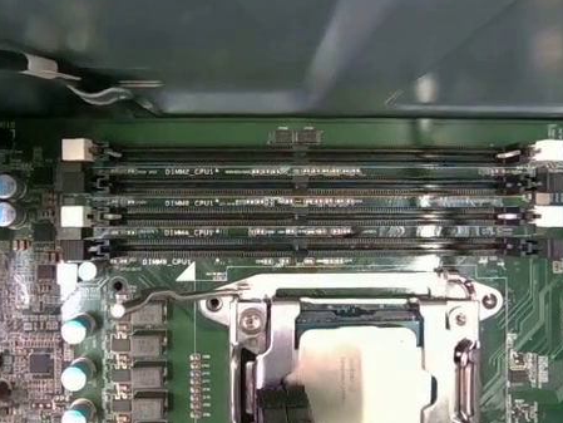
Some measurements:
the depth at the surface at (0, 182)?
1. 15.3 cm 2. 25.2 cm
1
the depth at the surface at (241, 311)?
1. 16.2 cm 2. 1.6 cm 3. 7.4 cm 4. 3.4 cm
1
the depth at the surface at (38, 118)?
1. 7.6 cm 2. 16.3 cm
2
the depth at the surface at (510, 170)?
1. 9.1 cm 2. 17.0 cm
2
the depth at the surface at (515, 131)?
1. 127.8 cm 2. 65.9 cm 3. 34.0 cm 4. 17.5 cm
4
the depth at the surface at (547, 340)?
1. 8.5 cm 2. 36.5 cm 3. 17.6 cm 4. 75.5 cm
3
